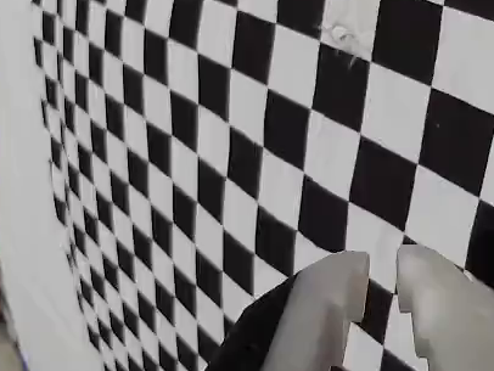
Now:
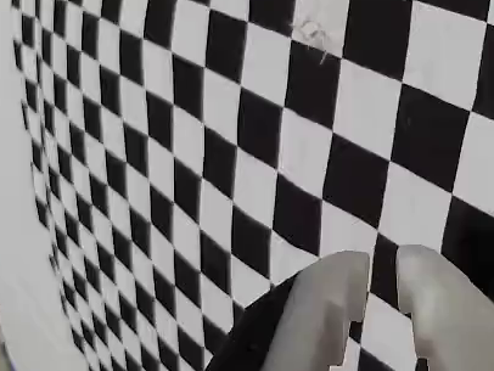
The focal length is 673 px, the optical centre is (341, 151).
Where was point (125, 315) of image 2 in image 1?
[144, 314]
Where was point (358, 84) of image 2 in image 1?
[387, 88]
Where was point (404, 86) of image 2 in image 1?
[433, 91]
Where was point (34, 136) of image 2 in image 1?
[54, 134]
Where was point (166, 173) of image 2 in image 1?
[189, 172]
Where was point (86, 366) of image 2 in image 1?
[102, 364]
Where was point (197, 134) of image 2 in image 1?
[223, 134]
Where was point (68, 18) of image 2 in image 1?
[91, 17]
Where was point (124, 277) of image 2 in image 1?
[144, 276]
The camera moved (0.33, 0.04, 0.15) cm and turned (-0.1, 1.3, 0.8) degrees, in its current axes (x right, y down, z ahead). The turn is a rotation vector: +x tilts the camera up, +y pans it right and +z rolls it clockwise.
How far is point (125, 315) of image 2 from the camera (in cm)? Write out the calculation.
Match in image 1: (144, 314)
Lens distortion: too large to triangulate
Depth ≈ 32.5 cm
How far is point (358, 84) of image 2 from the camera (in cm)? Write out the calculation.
Match in image 1: (387, 88)
Lens distortion: small
With the camera's turn undone = (387, 88) rotated by (0.1, -1.3, -0.8) degrees = (371, 86)
Parallax in x = 371 − 358 = 13 px
Pixels from centre = 371 − 341 = 30 px
Depth = (focal length × move right − pixels from centre × move ahead) ÷ parallax = (673 × 0.33 − 30 × 0.15) ÷ 13 = (222.09 − 4.5) ÷ 13 = 217.59 ÷ 13 = 16.7 cm
